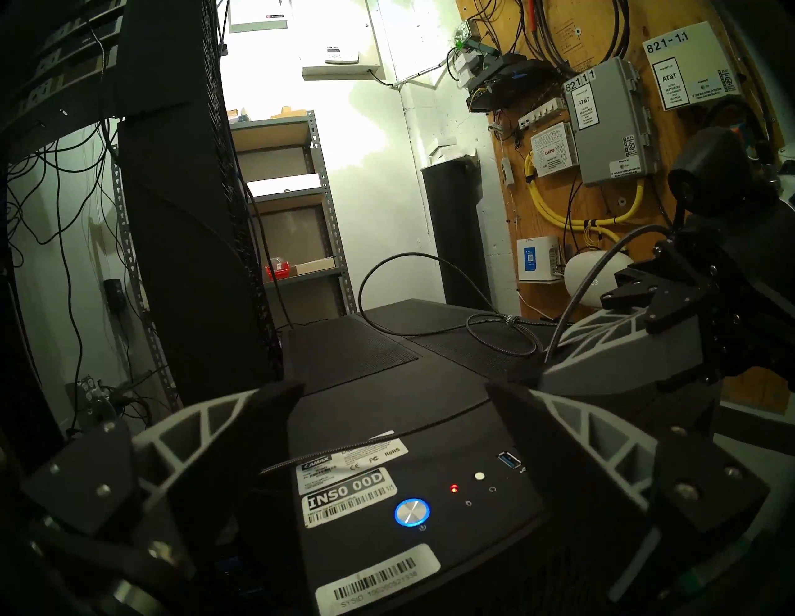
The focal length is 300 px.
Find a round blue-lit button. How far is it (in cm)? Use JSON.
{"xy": [412, 512], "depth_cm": 13.9}
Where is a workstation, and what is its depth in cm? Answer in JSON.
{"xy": [393, 439], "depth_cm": 20.2}
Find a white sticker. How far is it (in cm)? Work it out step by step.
Pixel: (321, 471)
Endpoints: (297, 481), (403, 443)
Apparent size = √((403 − 297)² + (481 − 443)²) = 113 px
Actual size ≈ 7.1 cm
Distance from the camera = focal length × actual size / apparent size = 300 × 7.1 / 113 = 18.8 cm
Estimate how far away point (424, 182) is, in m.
1.76
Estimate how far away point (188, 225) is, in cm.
38.2
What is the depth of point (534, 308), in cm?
152.9
